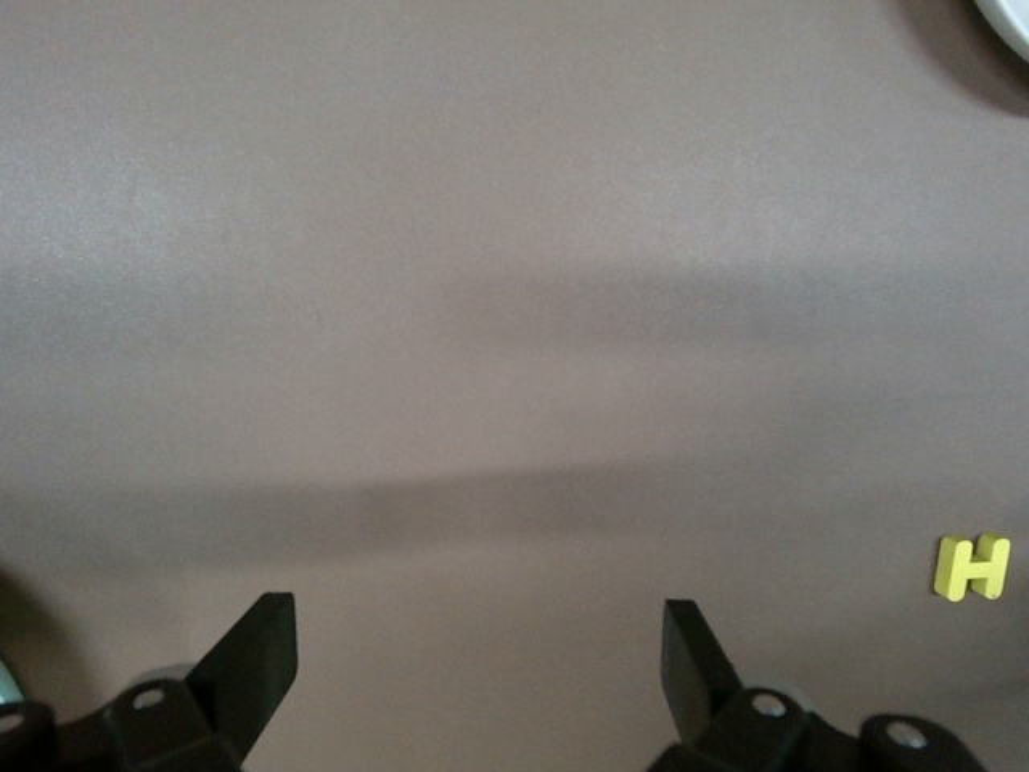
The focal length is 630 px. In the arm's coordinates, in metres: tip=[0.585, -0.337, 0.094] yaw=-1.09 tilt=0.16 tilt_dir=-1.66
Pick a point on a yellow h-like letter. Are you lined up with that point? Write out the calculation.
Yellow h-like letter: at (959, 570)
Where the gripper would land: (462, 500)
Error right in the picture ≈ 0.234 m
Error up in the picture ≈ -0.049 m
Picture right, in the arm's axes = (cos(yaw), sin(yaw)) = (cos(-1.09), sin(-1.09)) = (0.462, -0.887)
Picture up, in the arm's axes = (-sin(yaw), cos(yaw)) = (0.887, 0.462)
Move = error right · picture right + error up · picture up = 0.234 · (0.462, -0.887) + (-0.049) · (0.887, 0.462) = (0.065, -0.230) m
New position = tip + move = (0.585, -0.337) + (0.065, -0.230) = (0.650, -0.567) m
Distance to move = √(0.065² + (-0.230)²) = 0.239 m
Lined up (within 0.02 m)? 0.239 ≥ 0.02, so no
